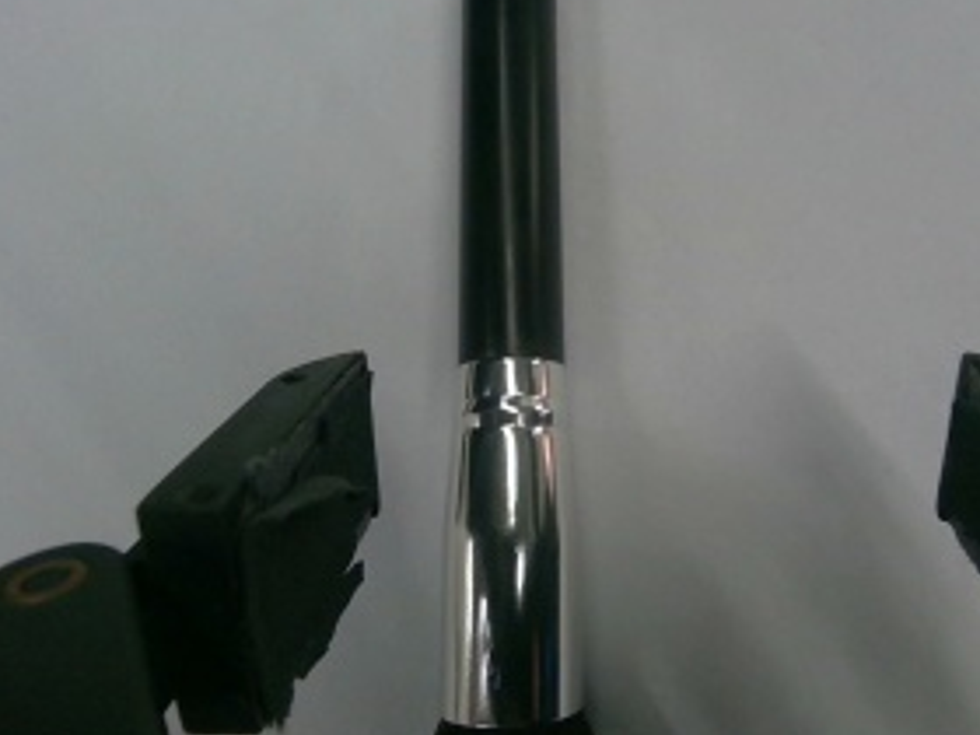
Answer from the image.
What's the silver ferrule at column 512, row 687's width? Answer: 1.7 cm.
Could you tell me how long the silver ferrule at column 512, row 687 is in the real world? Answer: 5.1 cm.
